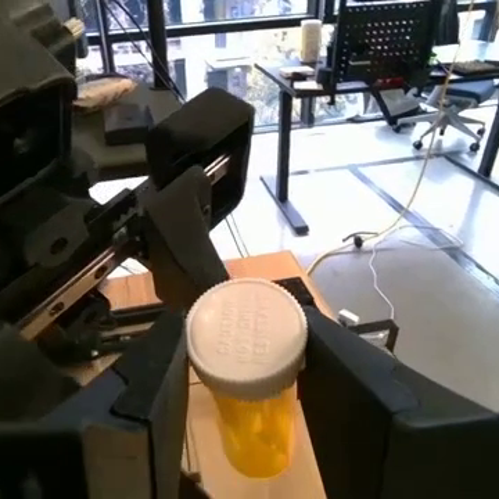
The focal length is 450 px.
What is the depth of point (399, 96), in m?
3.580
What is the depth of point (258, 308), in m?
0.098
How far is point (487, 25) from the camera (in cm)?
373.5
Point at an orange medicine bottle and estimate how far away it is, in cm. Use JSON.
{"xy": [246, 319], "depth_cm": 9.6}
